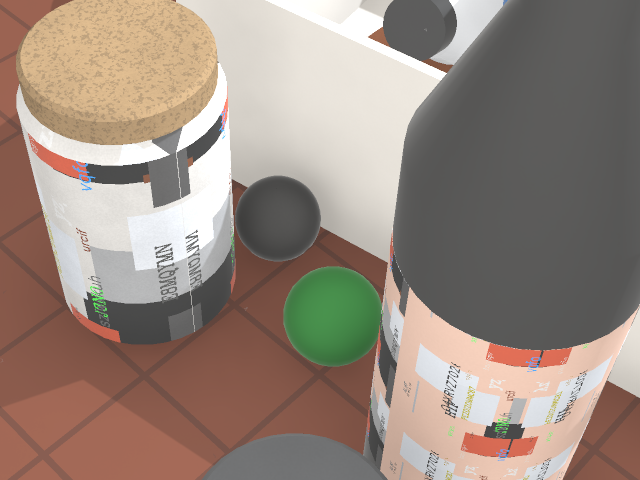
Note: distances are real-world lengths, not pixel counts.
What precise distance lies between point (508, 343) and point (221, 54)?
0.236m

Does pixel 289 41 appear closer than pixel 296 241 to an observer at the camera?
Yes

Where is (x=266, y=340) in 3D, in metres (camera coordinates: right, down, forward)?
(-0.024, 0.045, 0.466)

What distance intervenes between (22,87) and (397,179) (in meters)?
0.164

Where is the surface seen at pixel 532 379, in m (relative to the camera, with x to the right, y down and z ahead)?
(0.060, 0.039, 0.296)

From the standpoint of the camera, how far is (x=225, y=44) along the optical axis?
0.463 metres

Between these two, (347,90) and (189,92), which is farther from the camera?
(347,90)

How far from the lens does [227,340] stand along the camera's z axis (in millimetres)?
465

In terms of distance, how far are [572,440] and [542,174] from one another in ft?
0.418

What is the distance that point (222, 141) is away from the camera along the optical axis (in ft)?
1.313

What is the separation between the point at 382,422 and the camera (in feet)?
1.184

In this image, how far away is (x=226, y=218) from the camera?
0.434 metres

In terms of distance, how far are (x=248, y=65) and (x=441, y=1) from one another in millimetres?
89

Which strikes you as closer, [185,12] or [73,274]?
[185,12]

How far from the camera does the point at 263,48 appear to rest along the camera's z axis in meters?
0.450

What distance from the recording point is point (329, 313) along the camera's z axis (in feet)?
1.405

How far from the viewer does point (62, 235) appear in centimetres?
41.4

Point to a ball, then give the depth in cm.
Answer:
[278, 218], 46.6 cm
